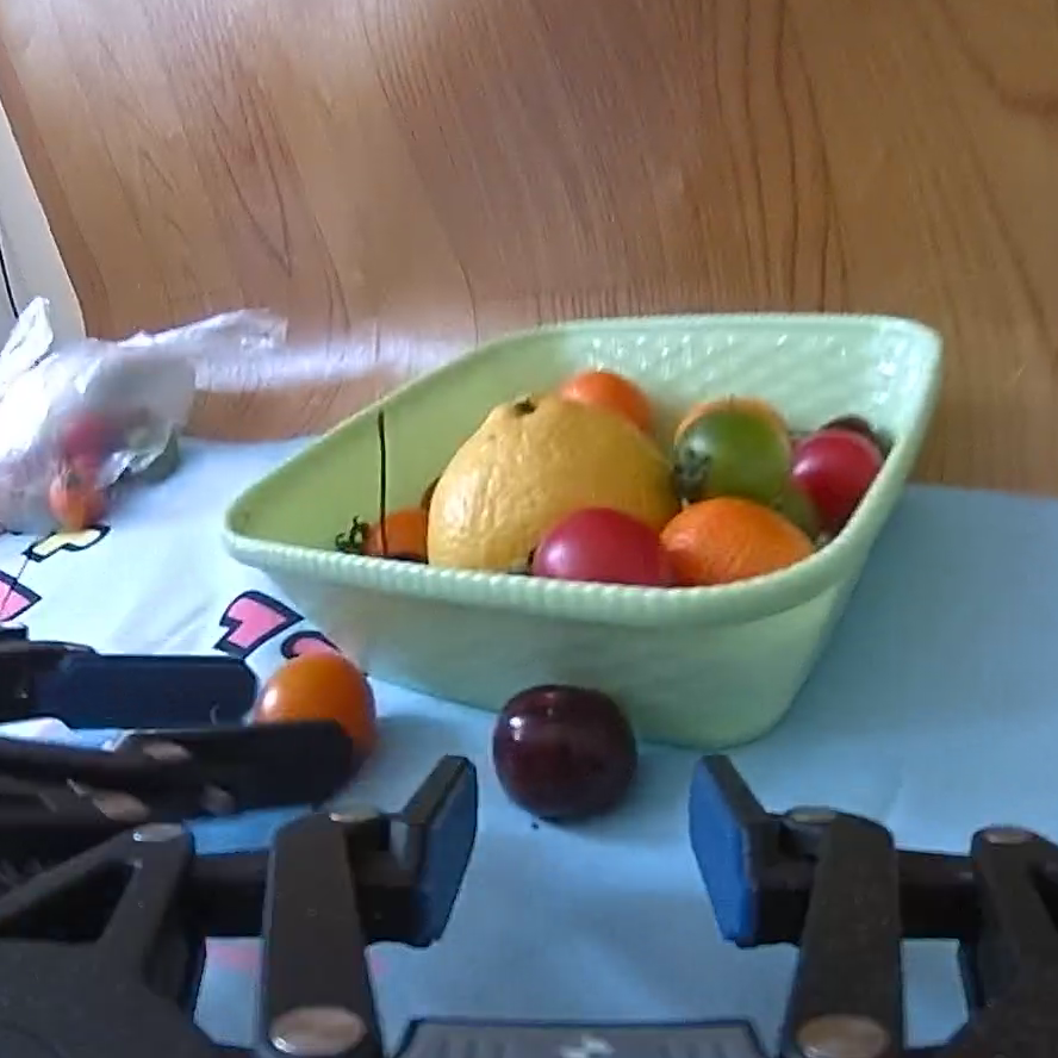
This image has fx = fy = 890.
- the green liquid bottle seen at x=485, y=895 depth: Can't see any green liquid bottle
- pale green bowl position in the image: x=601, y=639
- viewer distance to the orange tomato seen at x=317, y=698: 0.19 meters
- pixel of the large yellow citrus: x=546, y=483
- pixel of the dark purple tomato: x=564, y=747
